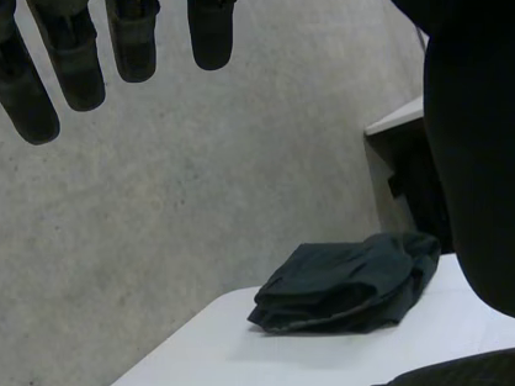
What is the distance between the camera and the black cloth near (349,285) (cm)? ~59.6 cm
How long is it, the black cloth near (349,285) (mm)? ~233 mm
